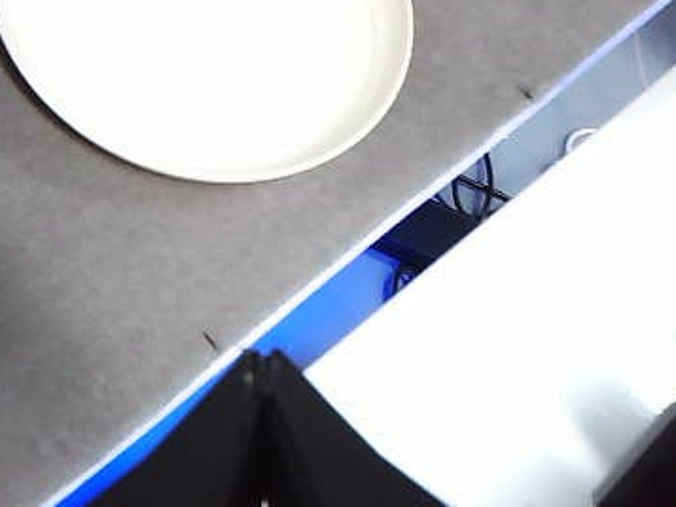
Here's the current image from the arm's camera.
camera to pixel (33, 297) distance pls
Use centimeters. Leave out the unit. 34.0
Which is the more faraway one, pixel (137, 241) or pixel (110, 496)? pixel (137, 241)
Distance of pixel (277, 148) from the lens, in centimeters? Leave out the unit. 38.9
